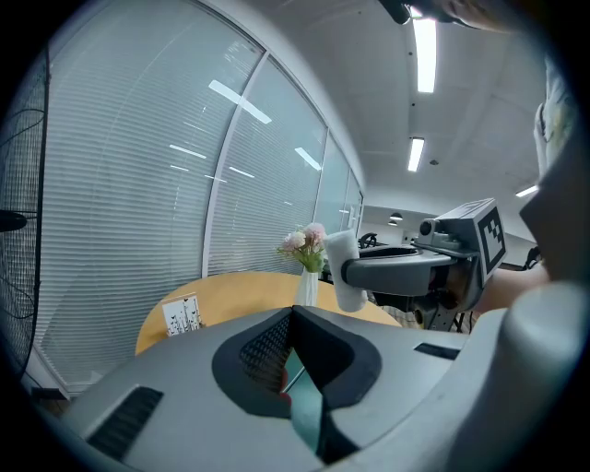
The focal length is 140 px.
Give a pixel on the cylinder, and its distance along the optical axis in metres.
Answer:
(344,269), 0.116 metres

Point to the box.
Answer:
[303, 406]

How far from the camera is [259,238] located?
37.20 inches

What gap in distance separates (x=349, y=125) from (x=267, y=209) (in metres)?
2.52

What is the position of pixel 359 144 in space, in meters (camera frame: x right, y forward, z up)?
(1.511, 2.745, 2.175)

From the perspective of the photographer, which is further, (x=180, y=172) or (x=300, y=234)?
(x=180, y=172)

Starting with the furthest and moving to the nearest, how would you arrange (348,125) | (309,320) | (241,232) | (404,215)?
(404,215), (348,125), (241,232), (309,320)

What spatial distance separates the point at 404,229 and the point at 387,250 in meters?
5.45

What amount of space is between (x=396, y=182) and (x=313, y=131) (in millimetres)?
3815

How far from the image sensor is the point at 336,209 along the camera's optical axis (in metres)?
2.15

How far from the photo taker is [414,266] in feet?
0.29

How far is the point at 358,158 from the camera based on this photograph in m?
2.79

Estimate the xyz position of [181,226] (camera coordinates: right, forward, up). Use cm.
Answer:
(-52.1, 52.9, 4.8)

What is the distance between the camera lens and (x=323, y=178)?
1.59m

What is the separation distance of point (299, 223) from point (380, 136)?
2908 mm

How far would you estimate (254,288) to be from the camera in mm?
671

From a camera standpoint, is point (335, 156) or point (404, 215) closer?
point (335, 156)

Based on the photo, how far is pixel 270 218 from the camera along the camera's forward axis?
1.00 m

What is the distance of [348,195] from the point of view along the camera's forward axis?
2546 mm
